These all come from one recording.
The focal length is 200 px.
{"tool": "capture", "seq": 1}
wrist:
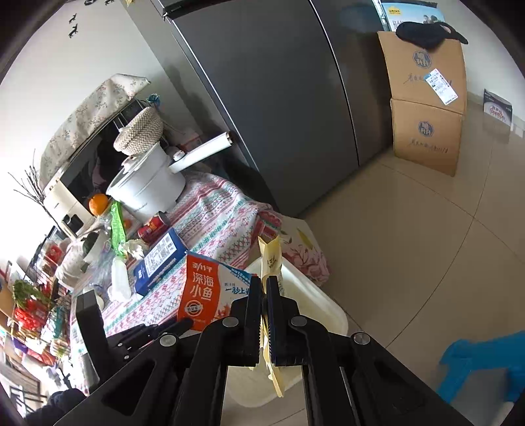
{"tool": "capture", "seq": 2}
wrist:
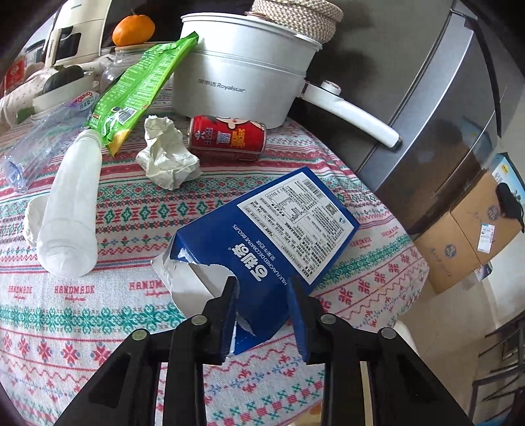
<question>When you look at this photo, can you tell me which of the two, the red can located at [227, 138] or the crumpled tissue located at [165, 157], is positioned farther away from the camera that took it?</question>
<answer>the red can</answer>
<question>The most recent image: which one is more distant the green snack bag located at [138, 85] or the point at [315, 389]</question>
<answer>the green snack bag located at [138, 85]</answer>
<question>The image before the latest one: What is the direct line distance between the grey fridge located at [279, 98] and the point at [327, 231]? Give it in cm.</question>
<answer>roughly 45.3 centimetres</answer>
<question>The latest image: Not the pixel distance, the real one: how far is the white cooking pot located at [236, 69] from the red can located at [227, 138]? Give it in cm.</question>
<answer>roughly 10.2 centimetres</answer>
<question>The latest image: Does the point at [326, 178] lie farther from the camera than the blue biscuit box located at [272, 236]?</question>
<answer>yes</answer>
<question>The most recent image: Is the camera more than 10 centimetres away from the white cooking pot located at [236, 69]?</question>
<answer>yes</answer>
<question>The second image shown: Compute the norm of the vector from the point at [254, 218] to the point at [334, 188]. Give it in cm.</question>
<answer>roughly 17.2 centimetres</answer>
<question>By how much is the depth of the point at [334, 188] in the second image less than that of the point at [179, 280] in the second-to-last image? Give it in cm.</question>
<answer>10.5 centimetres</answer>
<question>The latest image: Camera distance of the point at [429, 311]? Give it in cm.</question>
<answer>roughly 62.2 centimetres</answer>
